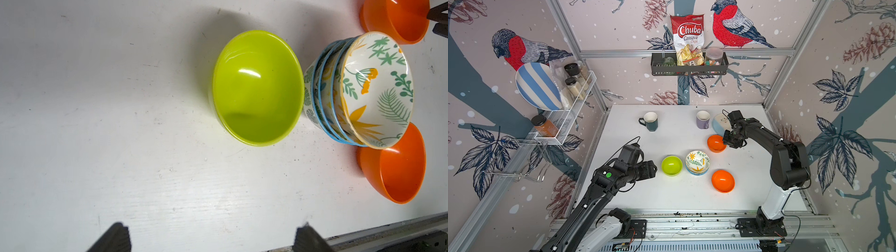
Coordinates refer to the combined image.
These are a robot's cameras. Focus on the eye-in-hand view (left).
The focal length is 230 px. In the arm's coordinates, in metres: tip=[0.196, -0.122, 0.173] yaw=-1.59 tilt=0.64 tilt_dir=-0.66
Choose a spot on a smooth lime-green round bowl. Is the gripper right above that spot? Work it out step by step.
Smooth lime-green round bowl: pixel (259, 87)
Spot straight below the gripper: (153, 161)
Offset right in the image ≈ 0.121 m
Offset up in the image ≈ 0.077 m
Image right, in the arm's axes = (cos(yaw), sin(yaw)) = (cos(-1.59), sin(-1.59)) = (-0.019, -1.000)
Image up, in the arm's axes = (-sin(yaw), cos(yaw)) = (1.000, -0.019)
Move = offset right × image right + offset up × image up = 0.121 × (-0.019, -1.000) + 0.077 × (1.000, -0.019) = (0.075, -0.122) m
Target = tip + move = (0.196, -0.122) + (0.075, -0.122) = (0.271, -0.244) m
Length of the move = √(0.075² + (-0.122)²) = 0.143 m
Lined up (within 0.02 m)? 0.143 ≥ 0.02, so no
